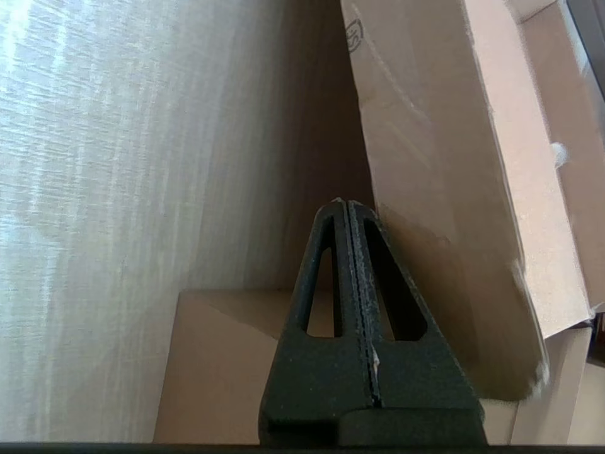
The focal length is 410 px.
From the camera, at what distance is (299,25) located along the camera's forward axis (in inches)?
10.23

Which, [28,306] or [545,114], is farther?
[545,114]

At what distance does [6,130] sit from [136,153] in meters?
0.052

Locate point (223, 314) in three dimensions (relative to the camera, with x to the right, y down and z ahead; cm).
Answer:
(-3.6, 4.0, 18.5)

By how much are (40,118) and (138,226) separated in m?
0.060

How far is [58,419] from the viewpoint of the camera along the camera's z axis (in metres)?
0.182

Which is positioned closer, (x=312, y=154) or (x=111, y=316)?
(x=111, y=316)

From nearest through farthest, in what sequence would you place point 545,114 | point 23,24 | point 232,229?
point 23,24
point 232,229
point 545,114

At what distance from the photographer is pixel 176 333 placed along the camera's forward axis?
0.686 ft

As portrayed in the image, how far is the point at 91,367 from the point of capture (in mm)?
187

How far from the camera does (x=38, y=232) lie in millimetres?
171

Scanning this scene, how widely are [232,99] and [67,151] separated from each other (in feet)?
0.298

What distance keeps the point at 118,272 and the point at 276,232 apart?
98mm

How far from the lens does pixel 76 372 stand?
18.4 cm

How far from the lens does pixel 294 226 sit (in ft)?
0.884

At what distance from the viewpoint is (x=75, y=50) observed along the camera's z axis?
6.95 inches

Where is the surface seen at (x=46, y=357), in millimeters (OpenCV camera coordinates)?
(-109, 55, 175)
